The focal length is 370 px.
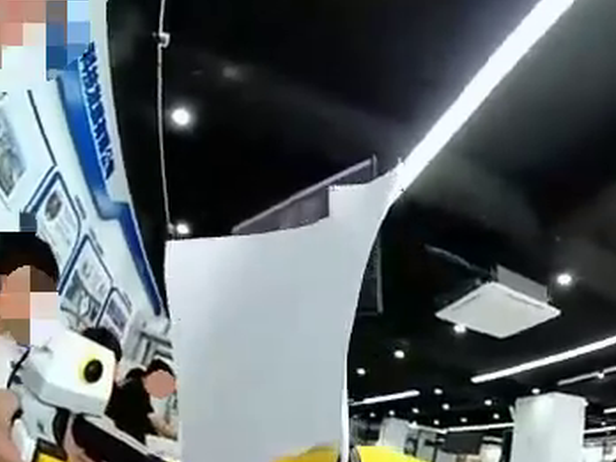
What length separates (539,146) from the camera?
203.4 centimetres

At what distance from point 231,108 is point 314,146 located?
2.193 feet

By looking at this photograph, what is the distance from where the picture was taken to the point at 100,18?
5.177ft

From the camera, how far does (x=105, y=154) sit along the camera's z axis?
7.772 feet

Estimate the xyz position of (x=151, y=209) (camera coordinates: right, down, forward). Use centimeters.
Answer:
(-168.1, -26.4, 375.4)

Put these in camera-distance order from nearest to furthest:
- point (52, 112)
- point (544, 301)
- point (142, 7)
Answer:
point (52, 112)
point (142, 7)
point (544, 301)

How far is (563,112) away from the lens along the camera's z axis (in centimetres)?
178.0

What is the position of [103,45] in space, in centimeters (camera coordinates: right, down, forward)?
(-121.3, -112.3, 175.3)

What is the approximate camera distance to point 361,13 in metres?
1.774

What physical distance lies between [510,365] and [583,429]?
254.3 centimetres

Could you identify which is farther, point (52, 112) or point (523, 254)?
point (523, 254)

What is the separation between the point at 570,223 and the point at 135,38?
11.216 ft

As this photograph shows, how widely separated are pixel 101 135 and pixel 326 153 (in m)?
1.623

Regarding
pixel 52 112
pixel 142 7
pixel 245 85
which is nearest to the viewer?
pixel 52 112

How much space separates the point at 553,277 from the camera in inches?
116.96

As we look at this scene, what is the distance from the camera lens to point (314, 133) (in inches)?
102.03

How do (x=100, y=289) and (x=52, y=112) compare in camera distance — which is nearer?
(x=52, y=112)

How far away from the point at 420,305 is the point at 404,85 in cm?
267.8

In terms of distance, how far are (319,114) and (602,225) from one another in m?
2.359

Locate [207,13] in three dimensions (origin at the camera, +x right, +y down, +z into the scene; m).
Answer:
(-0.628, -1.331, 1.925)

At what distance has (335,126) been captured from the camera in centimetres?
249.5

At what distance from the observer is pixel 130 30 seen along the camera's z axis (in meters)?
1.941

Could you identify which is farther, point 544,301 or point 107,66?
point 544,301
